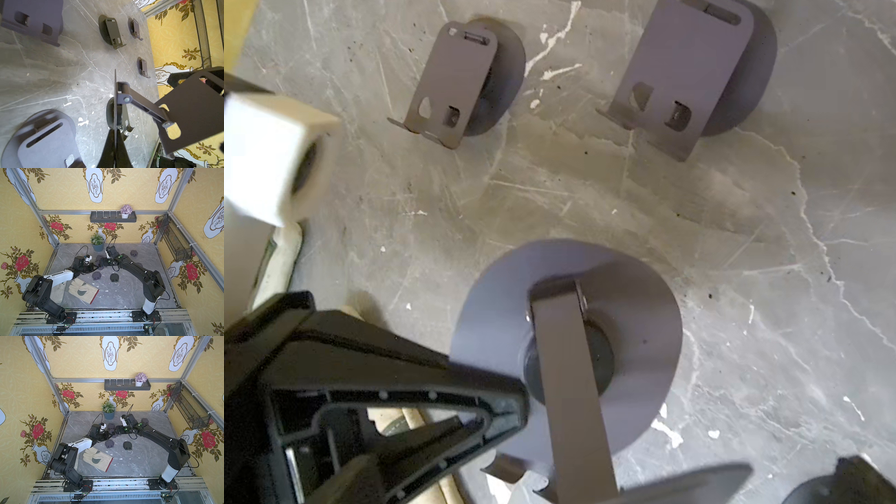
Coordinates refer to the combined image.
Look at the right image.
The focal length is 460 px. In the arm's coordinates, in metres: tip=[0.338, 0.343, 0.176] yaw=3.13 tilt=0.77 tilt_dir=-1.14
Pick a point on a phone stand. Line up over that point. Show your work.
Phone stand: at (567, 349)
Where the gripper would land: (723, 389)
Error right in the picture ≈ -0.024 m
Error up in the picture ≈ 0.024 m
Picture right, in the arm's axes = (cos(yaw), sin(yaw)) = (cos(3.13), sin(3.13)) = (-1.000, 0.012)
Picture up, in the arm's axes = (-sin(yaw), cos(yaw)) = (-0.012, -1.000)
Move = error right * picture right + error up * picture up = -0.024 * (-1.000, 0.012) + 0.024 * (-0.012, -1.000) = (0.024, -0.024) m
Target = tip + move = (0.338, 0.343) + (0.024, -0.024) = (0.362, 0.319) m
Length of the move = sqrt(0.024^2 + (-0.024)^2) = 0.034 m
Lined up to begin with (within 0.02 m)? 0.034 >= 0.02, so no
